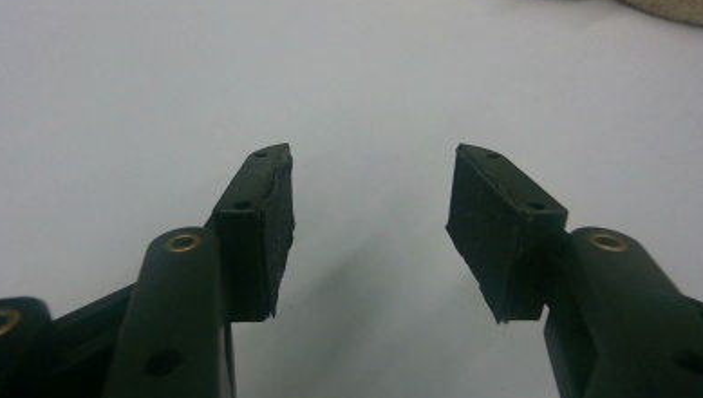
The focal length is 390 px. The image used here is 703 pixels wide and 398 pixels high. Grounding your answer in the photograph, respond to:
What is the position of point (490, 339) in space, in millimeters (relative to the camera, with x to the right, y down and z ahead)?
(46, 46, 129)

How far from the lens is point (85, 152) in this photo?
14.8cm

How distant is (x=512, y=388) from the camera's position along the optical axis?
123 millimetres

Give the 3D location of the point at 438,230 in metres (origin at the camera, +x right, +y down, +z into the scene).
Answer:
(0.032, 0.012, 0.147)

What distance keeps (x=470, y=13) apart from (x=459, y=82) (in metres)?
0.055

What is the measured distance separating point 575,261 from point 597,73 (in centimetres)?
17.2

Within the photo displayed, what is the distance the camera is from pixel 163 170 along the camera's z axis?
0.147m

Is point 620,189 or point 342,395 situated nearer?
point 342,395

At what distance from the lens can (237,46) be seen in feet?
0.601

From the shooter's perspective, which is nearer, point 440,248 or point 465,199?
point 465,199

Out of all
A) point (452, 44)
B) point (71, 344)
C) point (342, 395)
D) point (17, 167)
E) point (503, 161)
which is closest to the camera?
point (71, 344)

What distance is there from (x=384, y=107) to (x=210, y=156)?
0.077m

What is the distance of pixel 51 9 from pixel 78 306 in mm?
148

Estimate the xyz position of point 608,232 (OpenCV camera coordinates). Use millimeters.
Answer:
(50, 7, 76)

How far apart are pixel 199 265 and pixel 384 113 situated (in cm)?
12.2

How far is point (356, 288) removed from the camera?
0.435 feet

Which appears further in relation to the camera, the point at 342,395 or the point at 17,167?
the point at 17,167

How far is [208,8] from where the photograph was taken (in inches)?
7.63

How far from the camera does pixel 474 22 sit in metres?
0.211

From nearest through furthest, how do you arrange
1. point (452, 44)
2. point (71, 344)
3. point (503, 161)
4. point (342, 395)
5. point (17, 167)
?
point (71, 344) → point (503, 161) → point (342, 395) → point (17, 167) → point (452, 44)

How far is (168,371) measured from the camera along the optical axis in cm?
5.2

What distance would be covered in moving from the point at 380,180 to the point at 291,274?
1.99 inches

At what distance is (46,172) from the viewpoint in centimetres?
14.2
